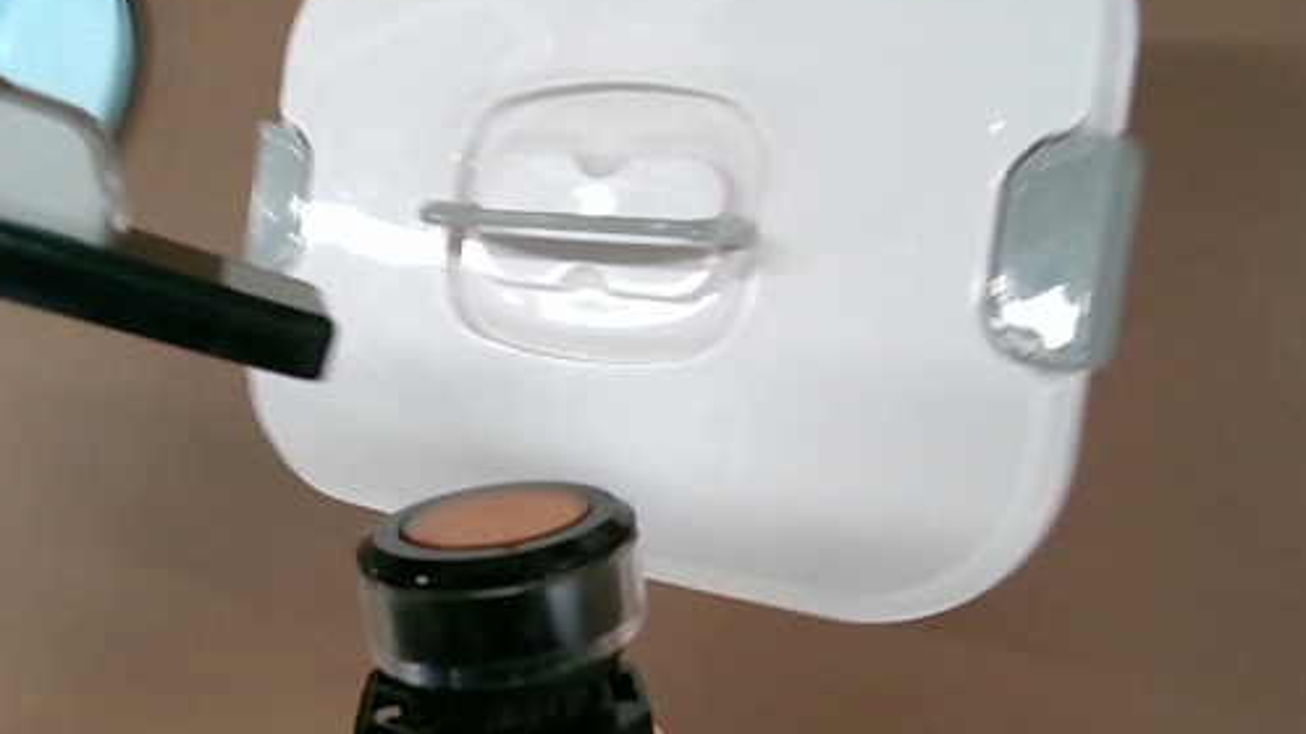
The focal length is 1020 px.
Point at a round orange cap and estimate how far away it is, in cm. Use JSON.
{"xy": [499, 525], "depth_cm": 13.4}
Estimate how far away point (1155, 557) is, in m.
0.408
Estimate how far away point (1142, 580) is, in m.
0.410
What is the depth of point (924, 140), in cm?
30.5
